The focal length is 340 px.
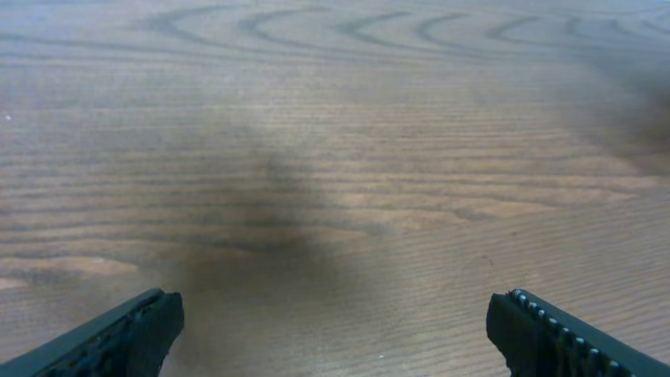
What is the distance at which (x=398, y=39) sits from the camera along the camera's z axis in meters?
0.393

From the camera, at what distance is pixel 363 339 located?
22.4 cm

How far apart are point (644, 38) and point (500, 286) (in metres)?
0.508

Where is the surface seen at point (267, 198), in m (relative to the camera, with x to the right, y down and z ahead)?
(-0.054, 0.007, 0.262)

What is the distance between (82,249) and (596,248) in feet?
1.314

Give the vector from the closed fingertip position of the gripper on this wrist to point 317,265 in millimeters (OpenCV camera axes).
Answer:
(-13, 21, 148)

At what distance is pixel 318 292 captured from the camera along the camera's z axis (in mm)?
234

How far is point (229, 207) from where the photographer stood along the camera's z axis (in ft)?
0.830

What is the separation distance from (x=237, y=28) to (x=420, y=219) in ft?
0.880

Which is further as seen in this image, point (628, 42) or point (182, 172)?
point (628, 42)

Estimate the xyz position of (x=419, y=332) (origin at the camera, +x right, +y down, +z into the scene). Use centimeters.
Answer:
(5.6, 9.8, 23.2)

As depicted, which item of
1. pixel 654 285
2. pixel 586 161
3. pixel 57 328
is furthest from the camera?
pixel 586 161

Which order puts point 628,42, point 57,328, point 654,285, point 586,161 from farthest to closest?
point 628,42 > point 586,161 > point 654,285 > point 57,328

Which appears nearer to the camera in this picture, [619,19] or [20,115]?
[20,115]

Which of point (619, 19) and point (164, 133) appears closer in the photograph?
point (164, 133)

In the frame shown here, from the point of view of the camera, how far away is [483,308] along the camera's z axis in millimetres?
249

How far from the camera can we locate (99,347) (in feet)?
0.224

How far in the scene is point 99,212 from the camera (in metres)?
0.234

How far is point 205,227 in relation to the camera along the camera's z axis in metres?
0.242

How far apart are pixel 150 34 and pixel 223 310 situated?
10.87 inches

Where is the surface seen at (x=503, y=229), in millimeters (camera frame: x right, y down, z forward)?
(140, 34, 287)

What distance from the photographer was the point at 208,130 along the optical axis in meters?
0.284

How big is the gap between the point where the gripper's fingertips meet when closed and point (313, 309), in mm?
141

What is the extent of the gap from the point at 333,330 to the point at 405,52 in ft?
0.998

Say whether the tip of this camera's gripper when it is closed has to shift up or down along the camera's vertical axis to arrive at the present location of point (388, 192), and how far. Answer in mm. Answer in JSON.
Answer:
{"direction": "up", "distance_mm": 31}

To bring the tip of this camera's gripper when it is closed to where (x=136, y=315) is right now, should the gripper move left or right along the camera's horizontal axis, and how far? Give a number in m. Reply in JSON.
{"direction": "left", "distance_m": 0.047}

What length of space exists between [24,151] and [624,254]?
1.615 feet
